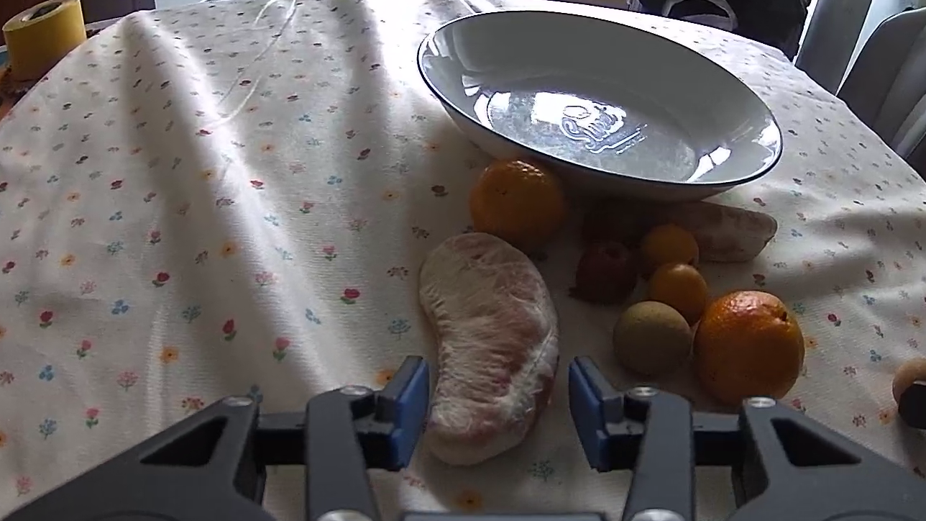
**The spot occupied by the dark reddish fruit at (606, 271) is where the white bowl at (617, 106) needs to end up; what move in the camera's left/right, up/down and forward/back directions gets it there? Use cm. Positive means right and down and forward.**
(-3.5, 9.8, -12.7)

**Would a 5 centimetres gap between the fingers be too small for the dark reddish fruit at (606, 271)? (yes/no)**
No.

